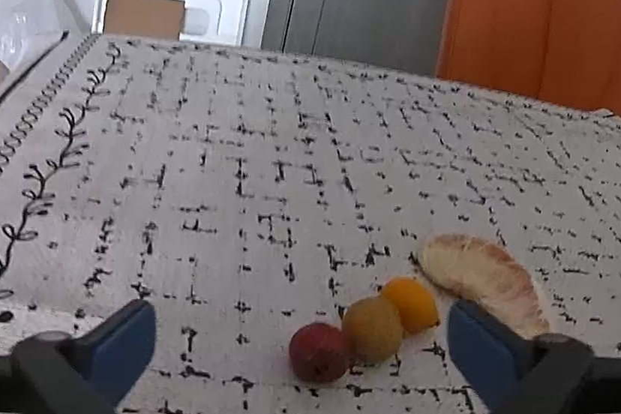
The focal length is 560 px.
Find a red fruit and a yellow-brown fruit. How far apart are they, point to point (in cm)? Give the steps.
Red fruit: at (319, 352), depth ≈ 20.4 cm
Yellow-brown fruit: at (373, 328), depth ≈ 22.1 cm
Offset across the image ≈ 2.3 cm
Depth offset = 22.1 - 20.4 = 1.7 cm
Distance = √(offset across the image² + depth offset²) = √(2.3² + 1.7²) = 2.9 cm
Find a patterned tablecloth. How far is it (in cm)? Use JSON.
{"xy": [274, 156], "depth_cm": 35.5}
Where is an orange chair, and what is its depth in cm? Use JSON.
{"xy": [551, 36], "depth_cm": 85.6}
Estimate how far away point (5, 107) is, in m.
0.340
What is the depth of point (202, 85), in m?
0.434
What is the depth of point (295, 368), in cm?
20.9
